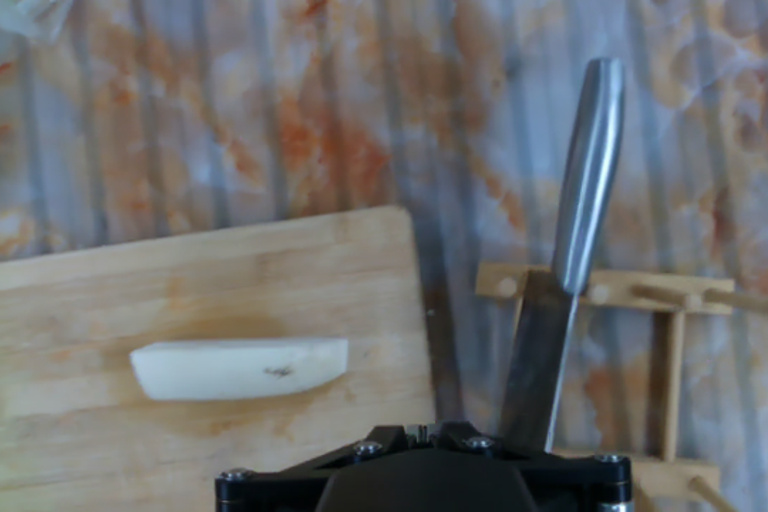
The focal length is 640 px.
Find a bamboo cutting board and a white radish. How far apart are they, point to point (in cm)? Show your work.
Bamboo cutting board: at (80, 447), depth ≈ 40.6 cm
White radish: at (219, 369), depth ≈ 37.1 cm
Gap in the image plane ≈ 11.3 cm
Depth gap = 40.6 − 37.1 = 3.5 cm
Total distance = √(gap in the image plane² + depth gap²) = √(11.3² + 3.5²) = 11.8 cm
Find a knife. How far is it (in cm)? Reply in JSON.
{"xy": [555, 286], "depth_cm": 33.2}
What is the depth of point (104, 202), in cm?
42.5
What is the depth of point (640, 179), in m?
0.412
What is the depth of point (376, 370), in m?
0.400
